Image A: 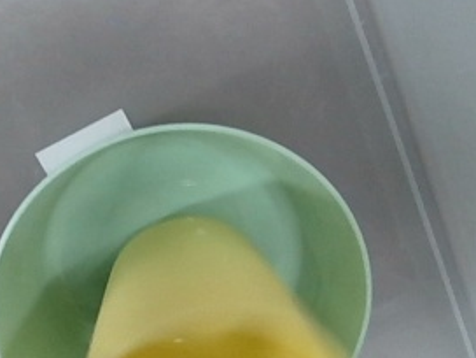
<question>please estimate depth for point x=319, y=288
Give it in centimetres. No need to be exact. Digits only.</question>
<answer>25</answer>
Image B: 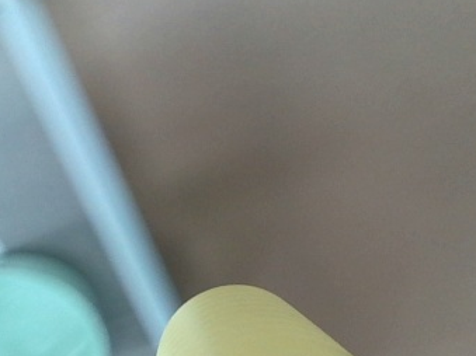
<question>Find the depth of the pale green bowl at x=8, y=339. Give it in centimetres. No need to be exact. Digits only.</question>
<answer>37</answer>
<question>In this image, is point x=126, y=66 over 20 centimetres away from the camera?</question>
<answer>Yes.</answer>
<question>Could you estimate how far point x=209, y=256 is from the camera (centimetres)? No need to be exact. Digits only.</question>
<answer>37</answer>
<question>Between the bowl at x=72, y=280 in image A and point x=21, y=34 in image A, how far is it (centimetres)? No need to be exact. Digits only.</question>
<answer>9</answer>
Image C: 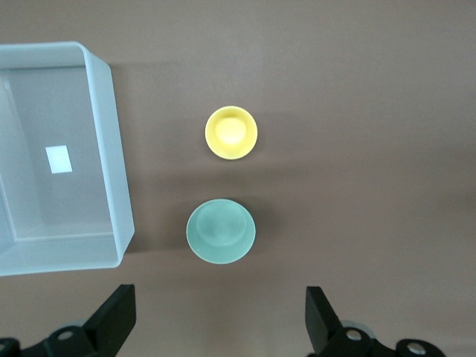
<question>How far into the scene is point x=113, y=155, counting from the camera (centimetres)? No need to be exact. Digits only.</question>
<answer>44</answer>
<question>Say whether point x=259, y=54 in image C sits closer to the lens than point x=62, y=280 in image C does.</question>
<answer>Yes.</answer>
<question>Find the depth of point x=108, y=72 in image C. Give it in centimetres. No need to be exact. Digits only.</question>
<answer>45</answer>
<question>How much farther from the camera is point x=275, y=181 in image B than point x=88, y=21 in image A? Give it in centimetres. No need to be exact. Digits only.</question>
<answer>13</answer>
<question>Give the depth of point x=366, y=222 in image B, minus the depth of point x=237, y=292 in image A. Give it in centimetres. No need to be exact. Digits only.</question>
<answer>18</answer>
